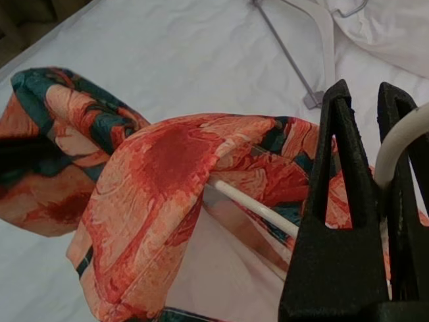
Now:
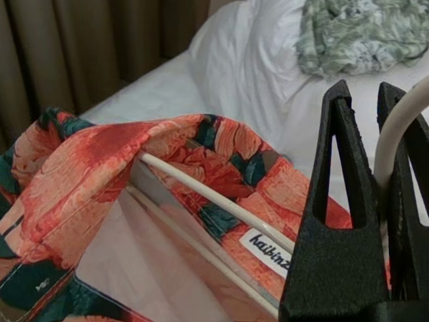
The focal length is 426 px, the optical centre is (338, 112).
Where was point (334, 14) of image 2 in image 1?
out of view
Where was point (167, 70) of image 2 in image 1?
out of view
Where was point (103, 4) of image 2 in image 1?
out of view
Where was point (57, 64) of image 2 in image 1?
out of view
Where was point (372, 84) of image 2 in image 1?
out of view
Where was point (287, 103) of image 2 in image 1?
out of view
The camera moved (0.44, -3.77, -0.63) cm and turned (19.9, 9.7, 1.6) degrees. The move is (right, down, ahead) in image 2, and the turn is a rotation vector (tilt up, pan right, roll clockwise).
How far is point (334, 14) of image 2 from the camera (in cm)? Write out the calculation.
Match in image 1: out of view, so can't triangulate
Depth by eye ≈ 101.1 cm
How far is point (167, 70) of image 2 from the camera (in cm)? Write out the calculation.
Match in image 1: out of view, so can't triangulate
Depth by eye ≈ 133.7 cm
